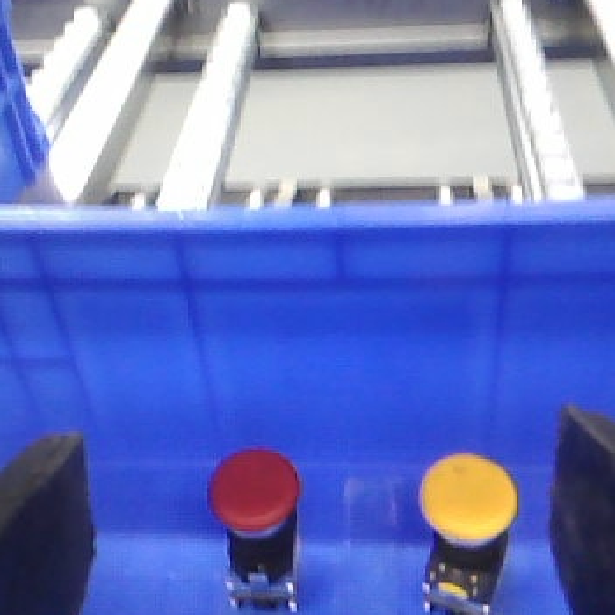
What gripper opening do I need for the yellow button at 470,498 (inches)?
Around 1.5 inches, I'd say.

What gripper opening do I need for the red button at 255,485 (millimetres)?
38 millimetres, roughly.

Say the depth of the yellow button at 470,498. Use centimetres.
Roughly 35.0 centimetres from the viewpoint.

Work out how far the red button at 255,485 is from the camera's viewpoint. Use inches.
14.3 inches.

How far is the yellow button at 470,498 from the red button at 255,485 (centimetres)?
8.8 centimetres or so.

